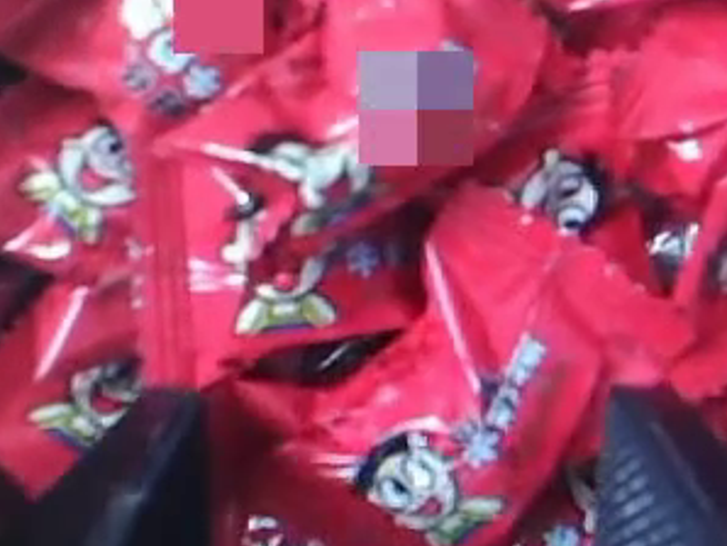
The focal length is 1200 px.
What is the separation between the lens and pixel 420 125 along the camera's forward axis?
0.371ft

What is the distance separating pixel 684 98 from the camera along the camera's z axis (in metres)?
0.12

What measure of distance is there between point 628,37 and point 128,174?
56mm

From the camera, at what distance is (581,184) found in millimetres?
126

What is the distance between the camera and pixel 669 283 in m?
0.13

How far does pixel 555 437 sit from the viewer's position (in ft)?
0.40

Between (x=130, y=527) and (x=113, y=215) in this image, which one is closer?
(x=130, y=527)

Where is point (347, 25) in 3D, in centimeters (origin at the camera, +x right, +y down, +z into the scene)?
(-0.2, -2.4, 11.7)

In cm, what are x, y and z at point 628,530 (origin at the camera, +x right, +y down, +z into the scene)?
(2.3, 2.2, 10.7)

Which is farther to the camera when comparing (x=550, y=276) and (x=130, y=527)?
(x=550, y=276)

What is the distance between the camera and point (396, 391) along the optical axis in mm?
125

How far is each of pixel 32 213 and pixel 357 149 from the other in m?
0.04

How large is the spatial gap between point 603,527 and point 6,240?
6.8 centimetres

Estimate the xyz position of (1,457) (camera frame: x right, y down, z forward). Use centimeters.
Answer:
(-3.8, 1.9, 13.1)

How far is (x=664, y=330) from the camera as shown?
12.4 centimetres

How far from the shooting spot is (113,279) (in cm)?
13.1

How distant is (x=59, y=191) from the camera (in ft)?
0.43

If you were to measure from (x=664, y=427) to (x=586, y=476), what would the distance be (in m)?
0.03

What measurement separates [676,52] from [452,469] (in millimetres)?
48

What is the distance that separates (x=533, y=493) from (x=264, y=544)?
29 millimetres
